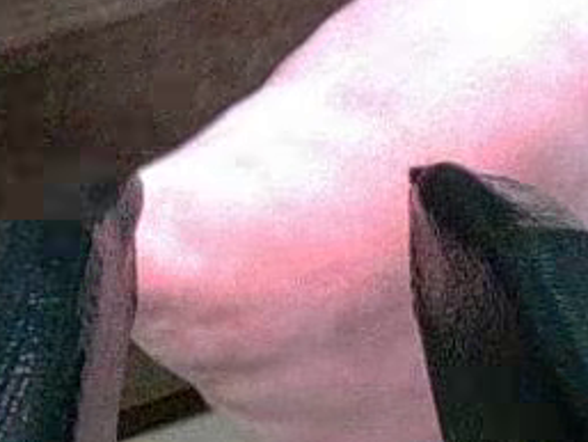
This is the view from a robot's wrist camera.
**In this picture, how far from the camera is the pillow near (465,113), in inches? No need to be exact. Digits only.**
10

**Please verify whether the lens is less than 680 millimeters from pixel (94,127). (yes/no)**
yes

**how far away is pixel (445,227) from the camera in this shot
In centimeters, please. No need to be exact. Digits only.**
9

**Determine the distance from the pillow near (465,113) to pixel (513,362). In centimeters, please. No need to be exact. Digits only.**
19

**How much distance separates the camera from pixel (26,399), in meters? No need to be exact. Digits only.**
0.06

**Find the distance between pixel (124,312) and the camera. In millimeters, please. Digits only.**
91

